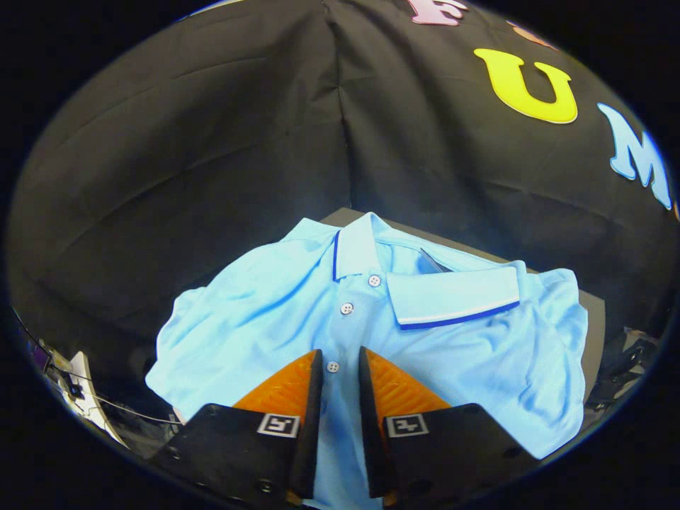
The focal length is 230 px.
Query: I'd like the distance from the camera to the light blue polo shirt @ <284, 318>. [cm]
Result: Estimated at 17 cm.
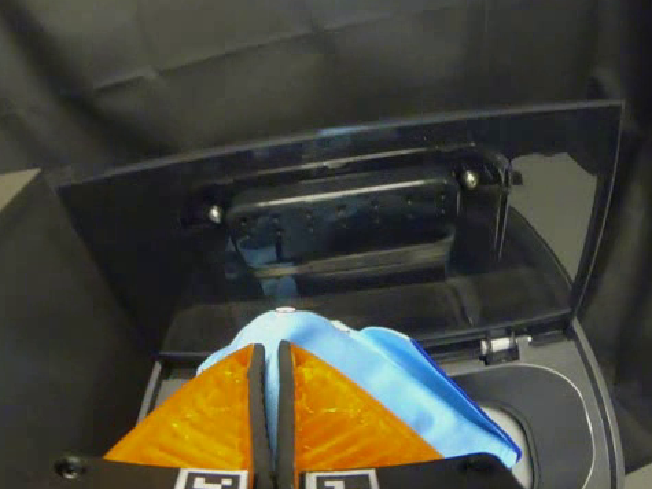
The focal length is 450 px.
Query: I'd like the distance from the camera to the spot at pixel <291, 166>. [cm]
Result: Estimated at 26 cm.
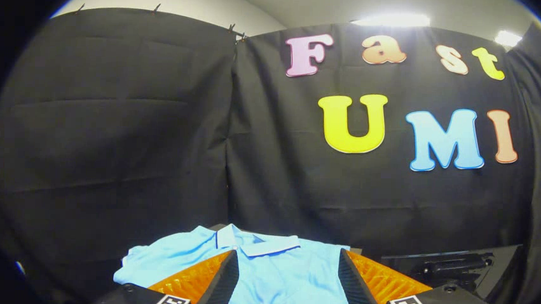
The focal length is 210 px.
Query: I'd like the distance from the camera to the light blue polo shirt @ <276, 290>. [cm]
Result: Estimated at 21 cm.
